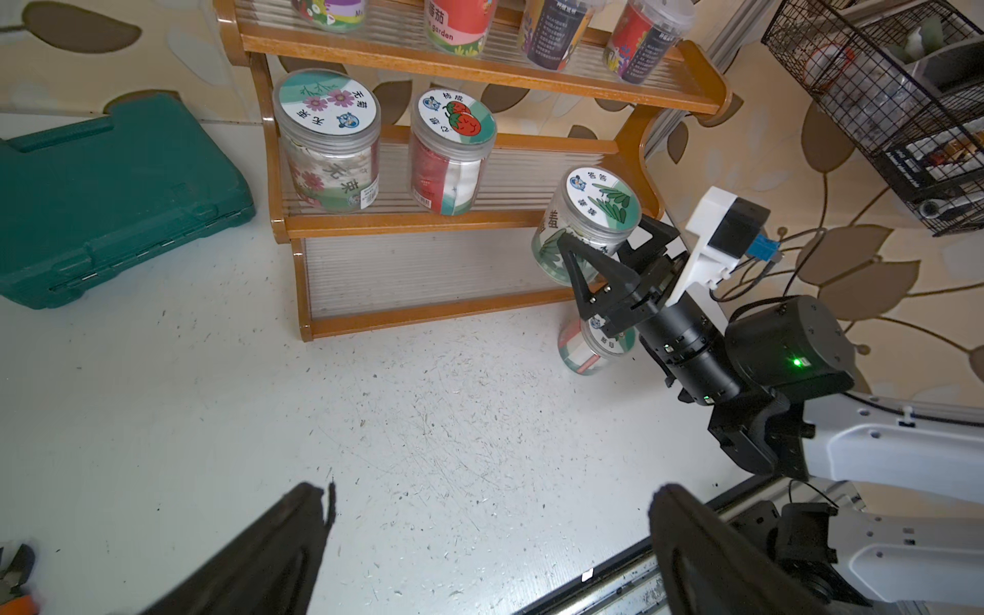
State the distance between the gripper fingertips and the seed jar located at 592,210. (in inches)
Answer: around 11 inches
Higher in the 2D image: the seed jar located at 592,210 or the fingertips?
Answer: the seed jar located at 592,210
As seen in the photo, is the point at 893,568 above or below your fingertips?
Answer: below
